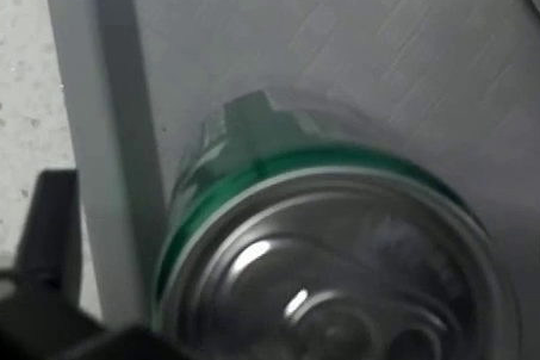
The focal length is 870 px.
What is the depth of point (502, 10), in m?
0.226
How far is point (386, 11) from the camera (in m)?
0.227
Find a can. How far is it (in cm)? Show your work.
Location: (330, 281)
Edge pixels: (162, 254), (480, 224)
Size in pixels = sqrt((480 - 162)**2 + (254 - 224)**2) = 319 px
True size ~ 5.0 cm
Depth = focal length * true size / size in pixels = 870 * 5.0 / 319 = 13.6 cm
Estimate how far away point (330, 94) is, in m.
0.231
